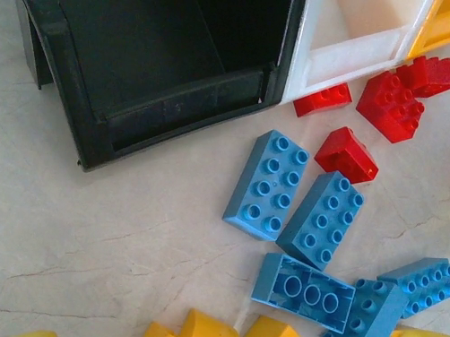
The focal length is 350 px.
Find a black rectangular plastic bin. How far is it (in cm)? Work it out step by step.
Location: (146, 72)
Edges: (38, 84), (284, 84)
Size in pixels = 284 - 38 = 246 px
Real size: about 13.0 cm
Depth = focal length * real size / size in pixels = 350 * 13.0 / 246 = 18.5 cm
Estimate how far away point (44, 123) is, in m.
0.182
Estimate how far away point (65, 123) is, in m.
0.186
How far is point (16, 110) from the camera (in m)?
0.177
